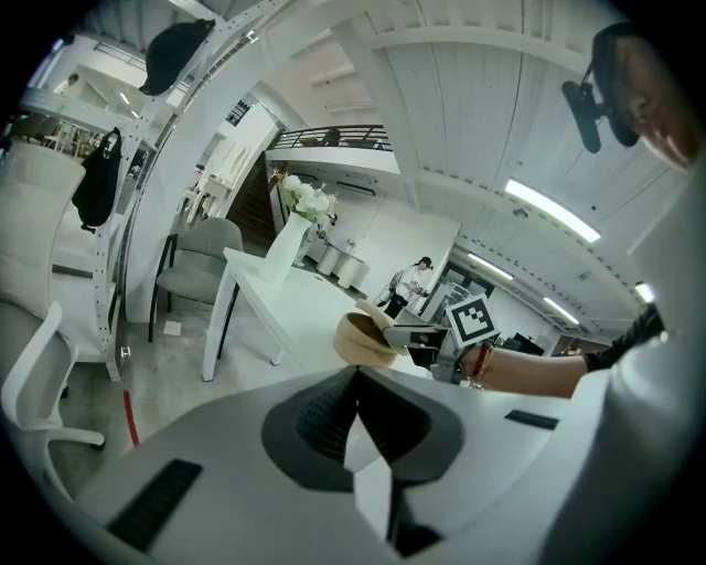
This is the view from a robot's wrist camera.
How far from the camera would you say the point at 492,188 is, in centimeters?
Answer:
Somewhere near 178.3cm.
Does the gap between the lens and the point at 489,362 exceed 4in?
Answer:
yep
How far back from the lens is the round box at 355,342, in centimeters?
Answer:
Roughly 32.3cm from the viewpoint.
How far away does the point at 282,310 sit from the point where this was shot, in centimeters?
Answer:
39.8cm or so.
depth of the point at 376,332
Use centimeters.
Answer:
Approximately 35.7cm.
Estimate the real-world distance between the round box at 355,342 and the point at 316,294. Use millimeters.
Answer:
About 394mm, straight-line.
